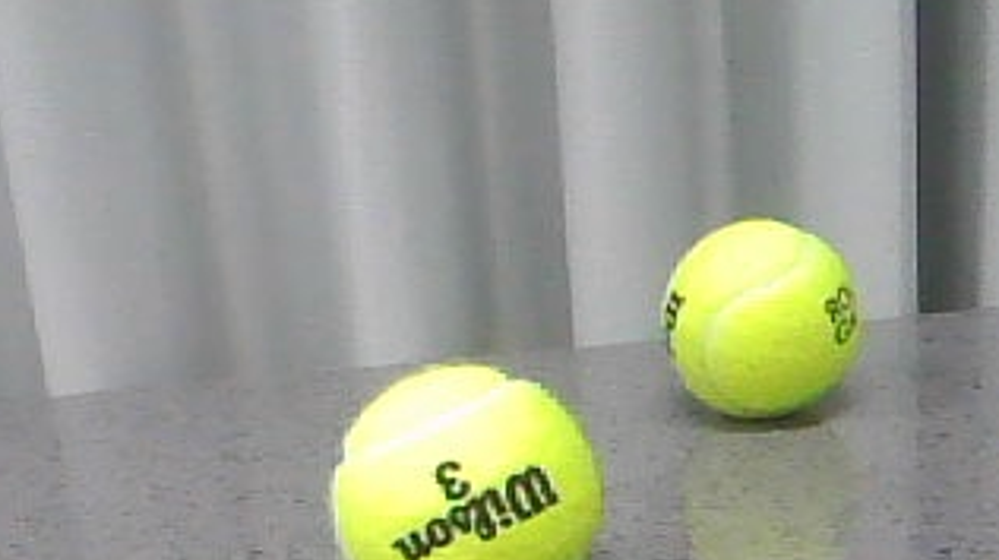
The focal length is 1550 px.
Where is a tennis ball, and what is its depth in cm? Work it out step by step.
Position in the image: (466, 495)
Endpoints: (333, 498), (602, 498)
Apparent size = 602 - 333 = 269 px
Physical size ~ 6.7 cm
Distance = focal length * physical size / apparent size = 1550 * 6.7 / 269 = 38.6 cm
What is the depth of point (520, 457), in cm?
37.3
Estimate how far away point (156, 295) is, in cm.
67.8
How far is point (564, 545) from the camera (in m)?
0.38
